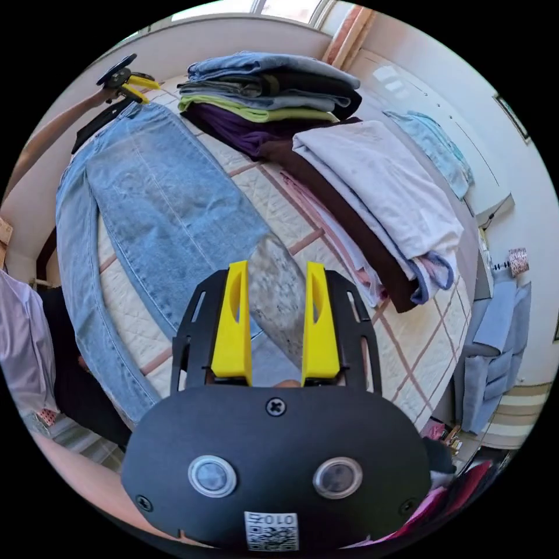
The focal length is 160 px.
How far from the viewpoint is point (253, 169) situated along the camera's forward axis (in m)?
0.267

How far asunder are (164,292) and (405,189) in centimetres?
36.9

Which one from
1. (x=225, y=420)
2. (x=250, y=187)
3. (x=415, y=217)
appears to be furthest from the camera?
(x=250, y=187)

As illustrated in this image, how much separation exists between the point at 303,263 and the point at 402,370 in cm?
30.4

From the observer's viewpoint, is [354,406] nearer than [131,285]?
Yes

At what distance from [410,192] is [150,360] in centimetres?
43.8

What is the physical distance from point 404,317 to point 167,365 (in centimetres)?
43.3

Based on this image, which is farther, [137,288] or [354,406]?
[137,288]

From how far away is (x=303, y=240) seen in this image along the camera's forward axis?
0.258 meters

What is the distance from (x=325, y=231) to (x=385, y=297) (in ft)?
0.556

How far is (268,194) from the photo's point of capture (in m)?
0.262

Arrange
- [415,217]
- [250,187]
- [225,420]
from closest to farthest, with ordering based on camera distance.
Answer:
[225,420] → [415,217] → [250,187]

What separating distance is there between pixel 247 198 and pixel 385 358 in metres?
0.384

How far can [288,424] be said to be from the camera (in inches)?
1.59

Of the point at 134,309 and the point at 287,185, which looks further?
the point at 287,185

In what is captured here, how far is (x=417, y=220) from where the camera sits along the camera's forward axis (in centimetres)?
16.2

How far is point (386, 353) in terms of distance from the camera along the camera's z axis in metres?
0.252

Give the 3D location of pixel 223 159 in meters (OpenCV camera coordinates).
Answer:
(-0.110, -0.253, 0.259)

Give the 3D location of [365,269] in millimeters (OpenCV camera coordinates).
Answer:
(159, -29, 269)

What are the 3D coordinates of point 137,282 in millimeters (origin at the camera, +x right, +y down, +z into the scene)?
(-212, -5, 192)

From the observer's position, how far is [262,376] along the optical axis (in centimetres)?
20.7

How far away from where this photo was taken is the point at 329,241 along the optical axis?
26.8cm

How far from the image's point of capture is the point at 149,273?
19.9 centimetres
